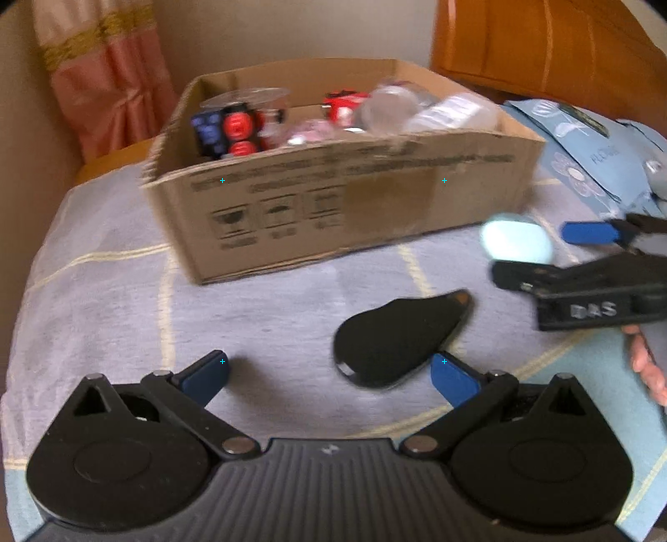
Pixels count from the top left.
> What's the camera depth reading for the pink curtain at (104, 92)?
About 37.7 cm.
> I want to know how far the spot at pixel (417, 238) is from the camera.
About 20.4 cm.
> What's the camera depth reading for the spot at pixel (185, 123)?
About 19.8 cm.
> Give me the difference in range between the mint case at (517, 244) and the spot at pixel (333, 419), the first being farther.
About 4.3 cm.
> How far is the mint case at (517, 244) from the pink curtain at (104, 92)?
About 66.0 cm.
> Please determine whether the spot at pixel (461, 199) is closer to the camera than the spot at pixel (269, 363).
No.
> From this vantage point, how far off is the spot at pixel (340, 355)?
About 14.2 cm.
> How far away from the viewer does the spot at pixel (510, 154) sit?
About 16.3 cm.
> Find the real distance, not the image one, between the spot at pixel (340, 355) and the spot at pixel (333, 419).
About 3.1 cm.
